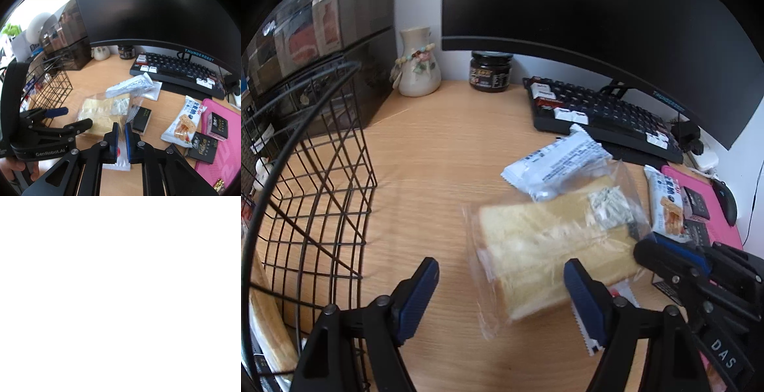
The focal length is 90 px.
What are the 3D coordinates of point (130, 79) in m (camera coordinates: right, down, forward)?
(0.023, -0.048, 0.206)

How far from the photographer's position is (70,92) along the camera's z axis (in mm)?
268

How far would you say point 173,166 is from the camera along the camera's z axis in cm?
4.5

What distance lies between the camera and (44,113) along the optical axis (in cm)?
13.6

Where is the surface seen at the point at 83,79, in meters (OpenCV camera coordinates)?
(-0.128, -0.077, 0.300)

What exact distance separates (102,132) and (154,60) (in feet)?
0.79

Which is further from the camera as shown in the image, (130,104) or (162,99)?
(162,99)

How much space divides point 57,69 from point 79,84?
269 millimetres

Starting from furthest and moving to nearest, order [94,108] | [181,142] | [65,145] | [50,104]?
[50,104], [94,108], [181,142], [65,145]

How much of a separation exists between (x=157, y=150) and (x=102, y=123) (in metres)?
0.09

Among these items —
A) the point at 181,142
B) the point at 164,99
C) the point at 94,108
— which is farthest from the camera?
the point at 164,99

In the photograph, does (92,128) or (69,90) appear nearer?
(92,128)

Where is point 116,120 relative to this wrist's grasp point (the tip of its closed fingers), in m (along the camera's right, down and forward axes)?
(-0.007, -0.009, 0.005)

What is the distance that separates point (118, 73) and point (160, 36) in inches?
6.77

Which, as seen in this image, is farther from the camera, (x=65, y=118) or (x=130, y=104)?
(x=65, y=118)

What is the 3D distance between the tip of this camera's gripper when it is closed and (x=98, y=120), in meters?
0.04

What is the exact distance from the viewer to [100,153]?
2.65 inches

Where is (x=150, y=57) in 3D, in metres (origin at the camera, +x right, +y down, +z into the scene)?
(0.097, -0.138, 0.259)

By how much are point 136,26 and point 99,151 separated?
0.690ft

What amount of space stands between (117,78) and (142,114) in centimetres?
14.5

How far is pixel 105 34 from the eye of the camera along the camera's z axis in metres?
0.18

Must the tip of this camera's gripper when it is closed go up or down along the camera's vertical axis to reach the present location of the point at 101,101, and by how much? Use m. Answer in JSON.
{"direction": "up", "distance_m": 0.037}

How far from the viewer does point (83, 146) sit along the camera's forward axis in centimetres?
15.7

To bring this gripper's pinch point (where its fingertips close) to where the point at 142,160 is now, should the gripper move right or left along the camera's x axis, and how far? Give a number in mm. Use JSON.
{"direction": "right", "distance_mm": 17}

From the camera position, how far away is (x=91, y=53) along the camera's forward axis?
0.36 metres

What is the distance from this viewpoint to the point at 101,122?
141 millimetres

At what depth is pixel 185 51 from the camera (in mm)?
132
